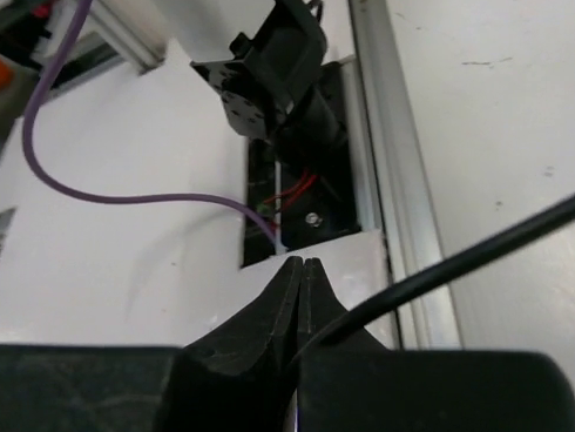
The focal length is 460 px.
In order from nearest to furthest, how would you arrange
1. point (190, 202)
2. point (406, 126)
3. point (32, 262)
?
point (406, 126), point (190, 202), point (32, 262)

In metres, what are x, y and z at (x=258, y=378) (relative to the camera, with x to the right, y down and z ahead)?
(-0.003, 0.017, 0.048)

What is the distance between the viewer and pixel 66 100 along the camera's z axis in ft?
2.481

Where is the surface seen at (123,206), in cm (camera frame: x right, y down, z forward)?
(-18.5, -1.1, 53.6)

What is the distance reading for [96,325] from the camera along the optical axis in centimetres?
46.1

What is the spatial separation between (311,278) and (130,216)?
43.7cm

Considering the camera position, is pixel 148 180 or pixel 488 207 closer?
pixel 488 207

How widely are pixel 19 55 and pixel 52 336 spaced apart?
3.114ft

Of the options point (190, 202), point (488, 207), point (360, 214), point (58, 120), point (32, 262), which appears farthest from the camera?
point (58, 120)

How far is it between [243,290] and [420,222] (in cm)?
15.5

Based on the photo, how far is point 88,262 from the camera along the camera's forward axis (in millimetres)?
518

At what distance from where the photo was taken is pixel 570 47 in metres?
0.342

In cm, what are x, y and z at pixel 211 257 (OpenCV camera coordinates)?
(-6.8, 3.8, 42.8)

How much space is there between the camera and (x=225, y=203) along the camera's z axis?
1.472ft

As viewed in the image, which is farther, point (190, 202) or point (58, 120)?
point (58, 120)

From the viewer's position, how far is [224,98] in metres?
0.330

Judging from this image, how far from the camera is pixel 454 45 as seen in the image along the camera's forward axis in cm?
40.3

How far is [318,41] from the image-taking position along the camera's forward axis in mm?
324

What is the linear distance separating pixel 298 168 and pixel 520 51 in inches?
8.28

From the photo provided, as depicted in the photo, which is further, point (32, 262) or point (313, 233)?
point (32, 262)

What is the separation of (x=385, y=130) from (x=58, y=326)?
38.3cm

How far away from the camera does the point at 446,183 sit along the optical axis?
13.50 inches

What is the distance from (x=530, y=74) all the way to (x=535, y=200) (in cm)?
11.5
